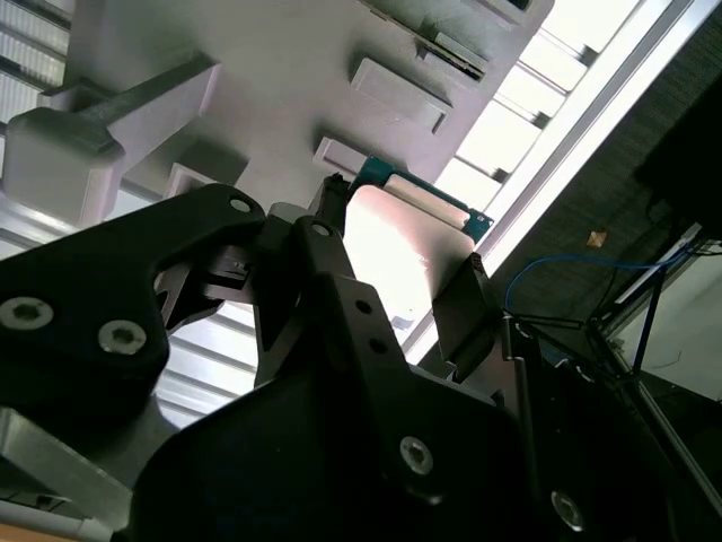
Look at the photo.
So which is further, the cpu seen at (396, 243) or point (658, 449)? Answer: The cpu seen at (396, 243)
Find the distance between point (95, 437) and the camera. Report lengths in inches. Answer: 2.4 inches
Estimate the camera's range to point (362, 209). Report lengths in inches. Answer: 5.6 inches
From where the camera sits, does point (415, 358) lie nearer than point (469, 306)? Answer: No
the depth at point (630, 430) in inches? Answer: 3.8 inches
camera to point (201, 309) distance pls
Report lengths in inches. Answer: 4.5 inches
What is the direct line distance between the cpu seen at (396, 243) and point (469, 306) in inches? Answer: 1.2 inches
